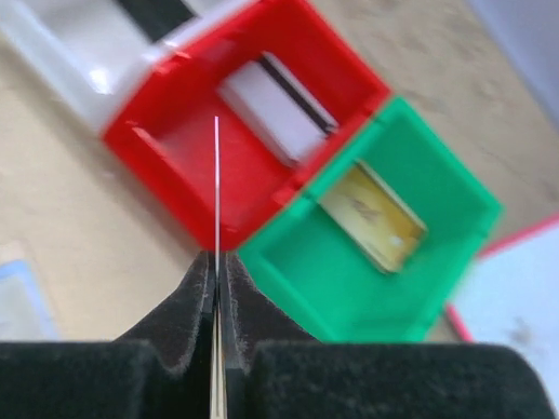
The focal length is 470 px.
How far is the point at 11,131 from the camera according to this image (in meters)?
0.312

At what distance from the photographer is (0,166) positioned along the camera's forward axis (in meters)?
0.302

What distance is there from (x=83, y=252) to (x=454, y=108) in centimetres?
39.6

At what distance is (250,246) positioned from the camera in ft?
1.005

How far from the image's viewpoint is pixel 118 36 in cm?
36.8

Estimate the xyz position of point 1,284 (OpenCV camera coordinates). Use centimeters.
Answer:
(-17.8, 4.8, 28.0)

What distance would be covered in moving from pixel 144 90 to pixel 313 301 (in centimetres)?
20.0

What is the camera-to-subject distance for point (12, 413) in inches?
1.14

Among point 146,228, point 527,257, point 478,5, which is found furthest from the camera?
point 478,5

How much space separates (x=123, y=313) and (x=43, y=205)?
9.3 cm

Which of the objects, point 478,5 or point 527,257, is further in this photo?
point 478,5

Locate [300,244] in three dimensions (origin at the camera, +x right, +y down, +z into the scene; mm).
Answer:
(15, 28, 380)

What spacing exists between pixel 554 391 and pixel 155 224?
326mm

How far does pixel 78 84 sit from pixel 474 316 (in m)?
0.347

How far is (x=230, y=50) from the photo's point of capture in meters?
0.343

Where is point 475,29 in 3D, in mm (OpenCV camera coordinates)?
(222, -207, 567)

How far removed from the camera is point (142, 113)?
305 mm

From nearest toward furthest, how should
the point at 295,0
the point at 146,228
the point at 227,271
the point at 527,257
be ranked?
the point at 227,271 → the point at 146,228 → the point at 295,0 → the point at 527,257

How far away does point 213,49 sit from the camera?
31.8 centimetres

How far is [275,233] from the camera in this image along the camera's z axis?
30.0cm

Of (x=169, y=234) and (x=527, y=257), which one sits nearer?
(x=169, y=234)

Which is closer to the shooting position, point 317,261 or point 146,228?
point 146,228

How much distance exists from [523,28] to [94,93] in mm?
508
